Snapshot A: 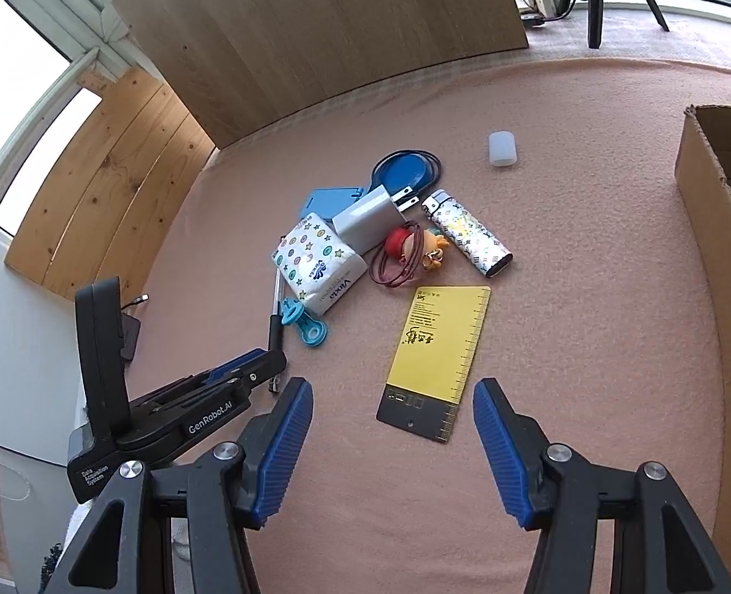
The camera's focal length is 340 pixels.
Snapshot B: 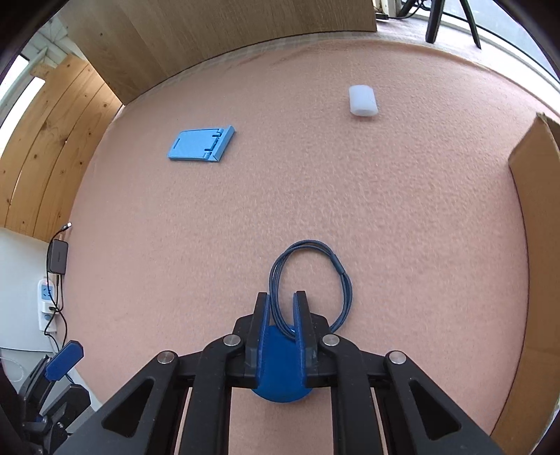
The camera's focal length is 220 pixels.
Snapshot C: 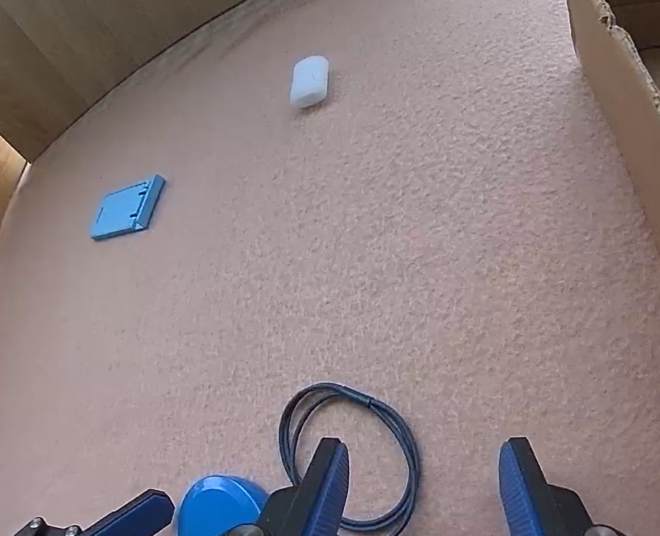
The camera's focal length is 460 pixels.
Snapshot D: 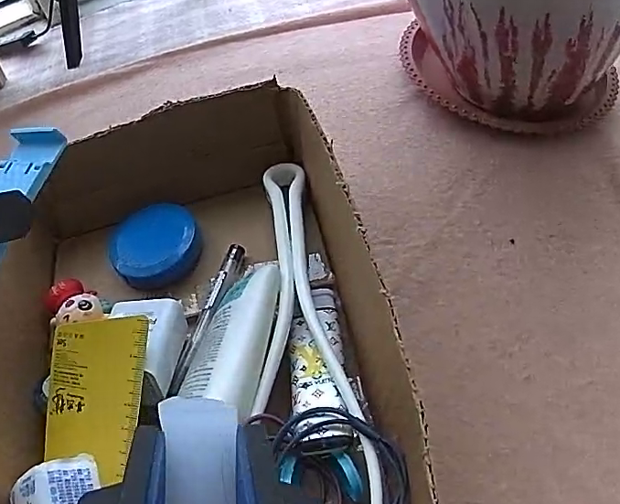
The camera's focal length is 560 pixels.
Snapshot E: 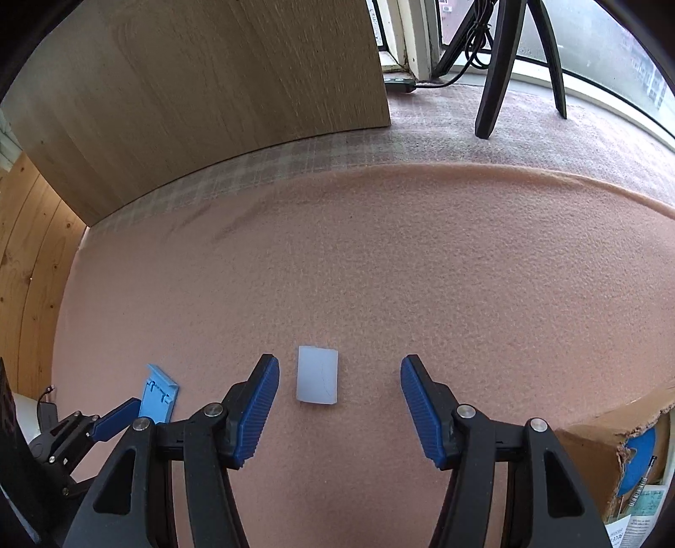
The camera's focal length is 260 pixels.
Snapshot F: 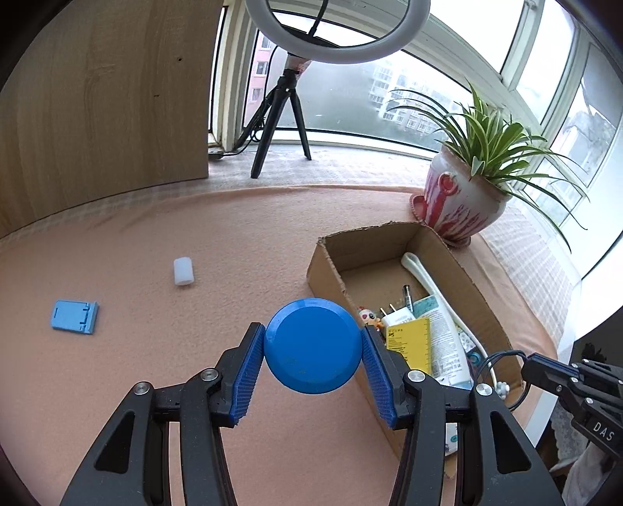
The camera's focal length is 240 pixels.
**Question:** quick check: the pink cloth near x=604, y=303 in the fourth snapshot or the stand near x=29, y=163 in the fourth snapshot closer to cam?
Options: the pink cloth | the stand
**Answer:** the stand

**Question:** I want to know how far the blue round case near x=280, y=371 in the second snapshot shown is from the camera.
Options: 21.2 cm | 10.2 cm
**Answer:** 10.2 cm

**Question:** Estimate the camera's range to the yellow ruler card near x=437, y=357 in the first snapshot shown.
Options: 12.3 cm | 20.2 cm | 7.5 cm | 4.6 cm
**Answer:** 20.2 cm

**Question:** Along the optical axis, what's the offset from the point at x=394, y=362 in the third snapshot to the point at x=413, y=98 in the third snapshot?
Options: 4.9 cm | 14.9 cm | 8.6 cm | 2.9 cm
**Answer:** 4.9 cm

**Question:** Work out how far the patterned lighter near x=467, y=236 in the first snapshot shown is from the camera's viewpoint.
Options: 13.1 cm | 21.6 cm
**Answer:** 21.6 cm

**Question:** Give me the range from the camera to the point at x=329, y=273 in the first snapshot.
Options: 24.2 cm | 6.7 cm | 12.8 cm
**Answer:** 24.2 cm

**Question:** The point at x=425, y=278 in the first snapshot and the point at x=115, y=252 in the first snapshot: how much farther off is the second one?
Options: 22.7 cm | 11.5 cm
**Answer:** 22.7 cm

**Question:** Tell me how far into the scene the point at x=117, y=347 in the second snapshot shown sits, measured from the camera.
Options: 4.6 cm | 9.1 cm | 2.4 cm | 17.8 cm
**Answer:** 17.8 cm

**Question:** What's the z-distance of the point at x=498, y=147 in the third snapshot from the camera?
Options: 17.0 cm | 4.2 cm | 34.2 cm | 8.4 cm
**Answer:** 17.0 cm

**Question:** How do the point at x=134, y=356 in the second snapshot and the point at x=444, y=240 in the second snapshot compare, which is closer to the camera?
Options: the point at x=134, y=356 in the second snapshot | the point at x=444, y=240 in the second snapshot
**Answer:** the point at x=444, y=240 in the second snapshot

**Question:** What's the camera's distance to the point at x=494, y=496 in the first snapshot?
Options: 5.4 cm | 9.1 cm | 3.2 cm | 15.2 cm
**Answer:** 15.2 cm

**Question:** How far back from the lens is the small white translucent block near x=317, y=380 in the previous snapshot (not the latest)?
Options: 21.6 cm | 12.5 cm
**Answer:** 12.5 cm

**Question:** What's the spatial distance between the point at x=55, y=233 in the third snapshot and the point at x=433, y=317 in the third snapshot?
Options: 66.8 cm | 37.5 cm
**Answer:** 37.5 cm

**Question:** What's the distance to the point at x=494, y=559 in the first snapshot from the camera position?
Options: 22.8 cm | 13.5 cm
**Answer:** 13.5 cm

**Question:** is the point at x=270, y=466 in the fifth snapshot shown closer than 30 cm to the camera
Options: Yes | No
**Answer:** Yes

